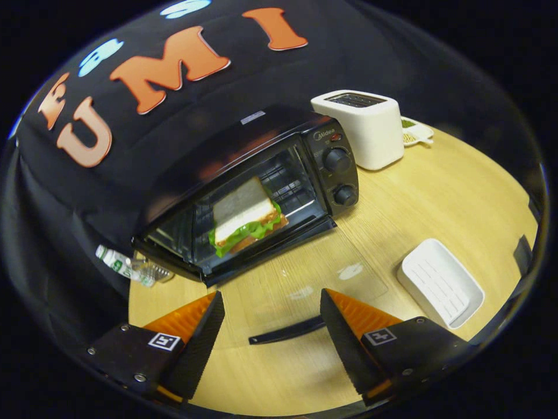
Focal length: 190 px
**Identify whichever of the white toaster at x=364, y=128 and the sandwich at x=246, y=216 lies farther from the camera.**
the white toaster

**Depth estimate for the spot at pixel x=265, y=357, please. In cm, please. Roughly is fine.**
about 19 cm

**How much extra depth does the spot at pixel x=143, y=168 have over the spot at pixel x=161, y=247? In cm, please. Roughly is fine.**
about 33 cm

**Checking: how far is the spot at pixel x=222, y=81 from my camera right now? In cm, please. Roughly is fine.**
about 44 cm

**How much distance separates the camera from the spot at pixel x=237, y=221? In cm, please. Roughly is fine.**
about 24 cm

